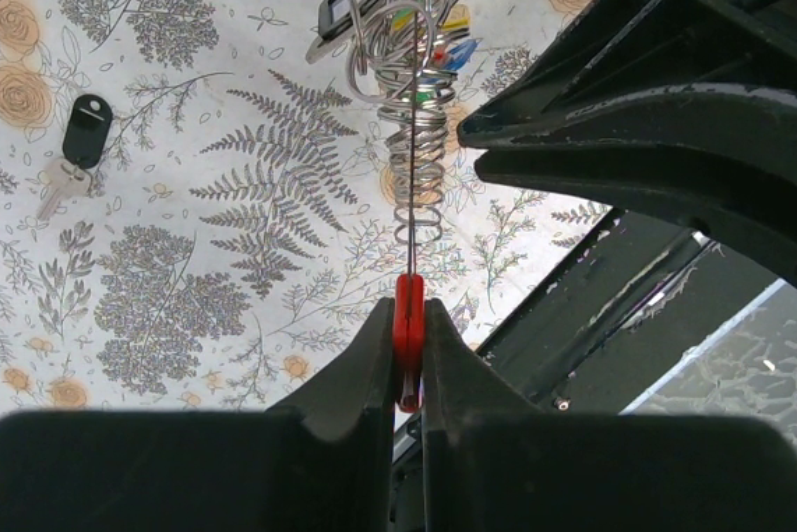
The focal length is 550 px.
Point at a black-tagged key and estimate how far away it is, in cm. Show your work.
Pixel: (92, 115)
Opposite edges: (67, 126), (106, 137)
Size in pixels = √((106 − 67)² + (137 − 126)²) = 41 px
Physical size ≈ 2.3 cm
Distance from the camera = focal length × physical size ÷ size in pixels = 550 × 2.3 ÷ 41 = 30.9 cm
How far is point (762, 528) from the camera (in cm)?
3.0
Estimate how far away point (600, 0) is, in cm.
17.2
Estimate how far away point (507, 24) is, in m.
0.29
